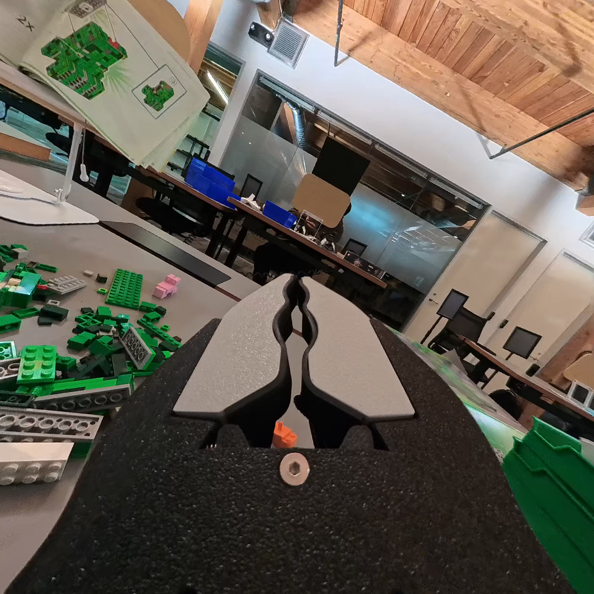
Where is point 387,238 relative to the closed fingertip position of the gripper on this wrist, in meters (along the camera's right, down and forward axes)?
(1.365, -0.878, 3.630)

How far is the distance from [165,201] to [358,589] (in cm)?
296.7

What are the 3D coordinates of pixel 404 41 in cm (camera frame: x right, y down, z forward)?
(132.5, -313.4, 306.2)

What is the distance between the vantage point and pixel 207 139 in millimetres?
3841

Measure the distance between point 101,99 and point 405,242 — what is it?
3952 millimetres

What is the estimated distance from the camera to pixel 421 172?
353.5 centimetres

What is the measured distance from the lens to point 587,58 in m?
2.011

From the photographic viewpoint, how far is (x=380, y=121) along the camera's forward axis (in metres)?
3.372

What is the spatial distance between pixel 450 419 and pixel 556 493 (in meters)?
0.247

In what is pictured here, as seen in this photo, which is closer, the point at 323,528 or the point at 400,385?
the point at 323,528

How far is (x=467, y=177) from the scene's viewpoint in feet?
11.270

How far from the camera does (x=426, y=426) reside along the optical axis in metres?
0.061

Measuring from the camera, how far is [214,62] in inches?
136.26

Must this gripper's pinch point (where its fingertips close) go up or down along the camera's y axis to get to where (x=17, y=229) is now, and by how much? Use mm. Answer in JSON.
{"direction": "up", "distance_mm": 77}

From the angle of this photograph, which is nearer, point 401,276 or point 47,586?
point 47,586

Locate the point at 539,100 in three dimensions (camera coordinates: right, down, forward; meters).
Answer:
(2.798, -2.263, 2.873)

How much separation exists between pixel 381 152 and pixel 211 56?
2689mm

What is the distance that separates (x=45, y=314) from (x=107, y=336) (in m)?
0.055

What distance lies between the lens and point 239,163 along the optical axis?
3748mm

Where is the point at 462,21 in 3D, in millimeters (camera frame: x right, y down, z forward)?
(1681, -2803, 2539)

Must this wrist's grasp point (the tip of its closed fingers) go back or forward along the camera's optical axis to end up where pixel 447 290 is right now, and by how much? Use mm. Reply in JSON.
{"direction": "forward", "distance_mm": 3706}

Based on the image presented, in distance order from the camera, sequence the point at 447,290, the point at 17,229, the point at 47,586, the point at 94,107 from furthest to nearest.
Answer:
the point at 447,290
the point at 94,107
the point at 17,229
the point at 47,586

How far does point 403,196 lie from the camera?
3.634 meters

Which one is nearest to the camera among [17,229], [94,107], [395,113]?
[17,229]

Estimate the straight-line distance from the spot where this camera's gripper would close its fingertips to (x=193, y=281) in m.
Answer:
0.365

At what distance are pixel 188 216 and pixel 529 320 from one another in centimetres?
495.2

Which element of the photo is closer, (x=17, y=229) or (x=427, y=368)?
(x=427, y=368)
